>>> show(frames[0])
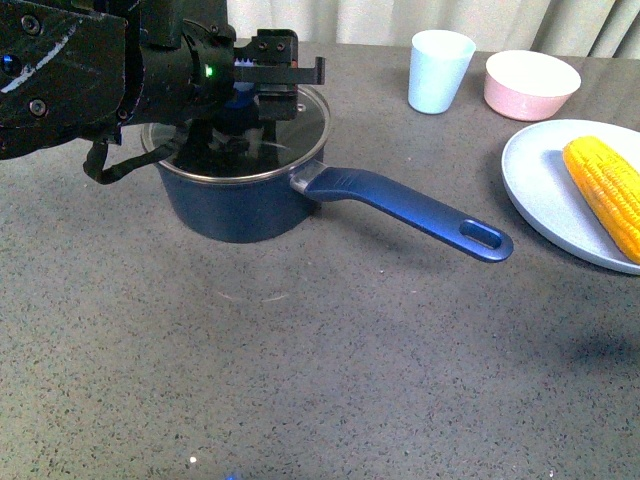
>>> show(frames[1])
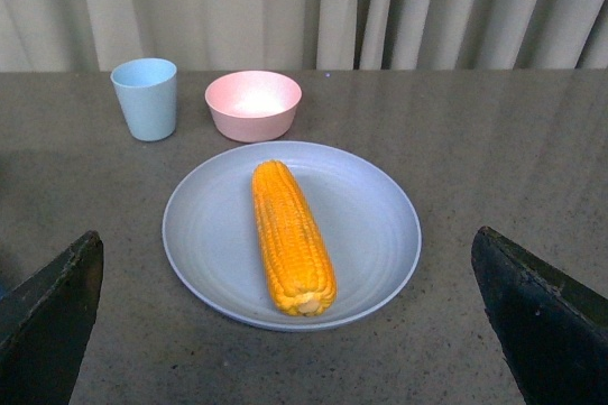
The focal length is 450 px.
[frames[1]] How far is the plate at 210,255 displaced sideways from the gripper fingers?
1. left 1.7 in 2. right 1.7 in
1.
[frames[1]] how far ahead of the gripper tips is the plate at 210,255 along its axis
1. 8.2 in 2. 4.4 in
1.
